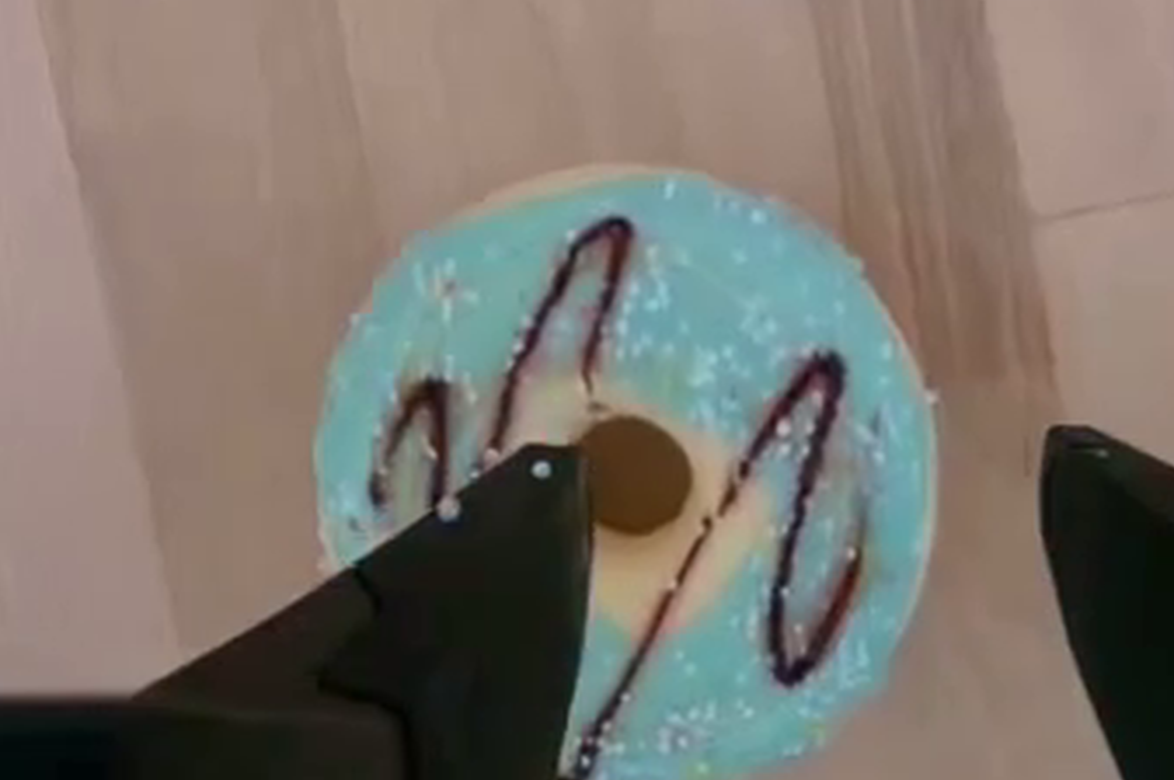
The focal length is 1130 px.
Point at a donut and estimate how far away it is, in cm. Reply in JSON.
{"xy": [625, 318], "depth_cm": 14.0}
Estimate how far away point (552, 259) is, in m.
0.142
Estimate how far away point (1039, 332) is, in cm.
16.3
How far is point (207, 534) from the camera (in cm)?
17.9
